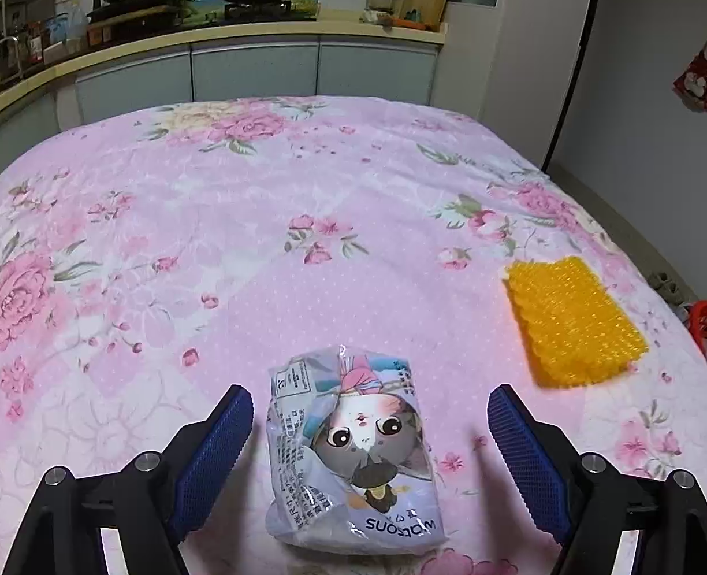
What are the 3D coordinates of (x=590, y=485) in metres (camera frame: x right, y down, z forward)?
(0.054, 0.045, 0.059)

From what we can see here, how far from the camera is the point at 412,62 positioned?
3.056ft

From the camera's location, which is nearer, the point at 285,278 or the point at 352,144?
the point at 285,278

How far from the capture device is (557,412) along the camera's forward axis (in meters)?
0.14

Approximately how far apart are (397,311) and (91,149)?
35.1 centimetres

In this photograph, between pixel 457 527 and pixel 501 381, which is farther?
pixel 501 381

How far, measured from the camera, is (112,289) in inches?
6.51

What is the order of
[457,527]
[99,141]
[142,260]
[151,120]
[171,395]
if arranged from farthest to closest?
[151,120] → [99,141] → [142,260] → [171,395] → [457,527]

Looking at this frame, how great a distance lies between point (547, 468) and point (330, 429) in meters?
0.07

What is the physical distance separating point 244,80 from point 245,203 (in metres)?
0.84

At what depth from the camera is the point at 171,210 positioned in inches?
8.60

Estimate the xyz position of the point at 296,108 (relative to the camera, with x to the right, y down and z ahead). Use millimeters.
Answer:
(-66, -204, 368)

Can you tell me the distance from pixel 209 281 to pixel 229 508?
0.11 metres

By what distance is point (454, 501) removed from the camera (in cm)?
10.9

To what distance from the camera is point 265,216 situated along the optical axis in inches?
8.71

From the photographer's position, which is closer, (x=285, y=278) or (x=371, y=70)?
(x=285, y=278)

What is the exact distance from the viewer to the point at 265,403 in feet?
0.44

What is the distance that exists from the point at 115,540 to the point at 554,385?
0.20 m

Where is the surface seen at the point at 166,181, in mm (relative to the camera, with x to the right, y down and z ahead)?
(-148, -85, 245)

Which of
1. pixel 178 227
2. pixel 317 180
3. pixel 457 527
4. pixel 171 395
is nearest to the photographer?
pixel 457 527

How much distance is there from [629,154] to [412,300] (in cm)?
219.3

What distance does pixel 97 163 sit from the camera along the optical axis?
0.854 ft

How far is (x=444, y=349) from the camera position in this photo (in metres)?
0.16
